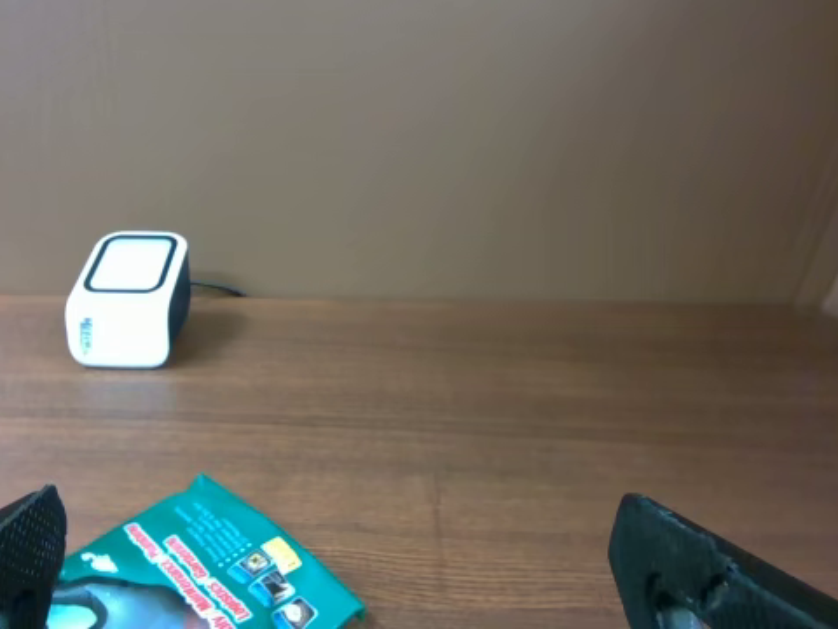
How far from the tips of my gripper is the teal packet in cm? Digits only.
22.1
